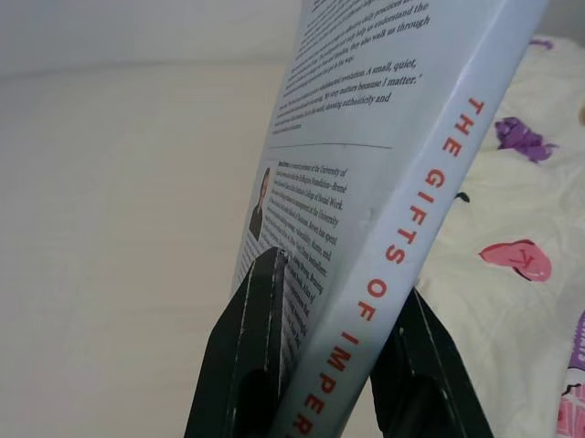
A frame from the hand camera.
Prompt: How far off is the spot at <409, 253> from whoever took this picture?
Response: 6 cm

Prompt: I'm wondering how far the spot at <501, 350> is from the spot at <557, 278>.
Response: 12 cm

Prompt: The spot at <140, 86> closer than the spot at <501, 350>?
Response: Nope

